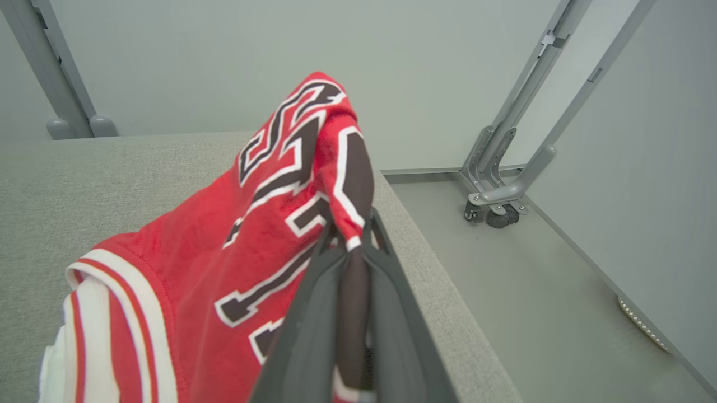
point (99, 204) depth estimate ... 228 millimeters
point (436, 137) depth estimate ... 823 millimeters
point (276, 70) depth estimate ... 563 millimeters
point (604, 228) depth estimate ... 671 millimeters
